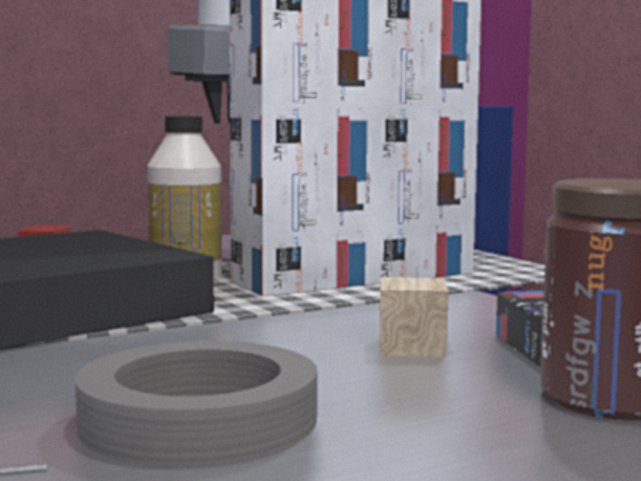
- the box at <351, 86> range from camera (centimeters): 71.9
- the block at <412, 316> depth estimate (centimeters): 54.8
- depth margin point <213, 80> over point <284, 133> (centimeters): 40.9
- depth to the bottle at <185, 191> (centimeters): 75.0
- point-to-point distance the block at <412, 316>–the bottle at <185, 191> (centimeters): 27.2
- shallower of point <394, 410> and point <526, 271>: point <394, 410>
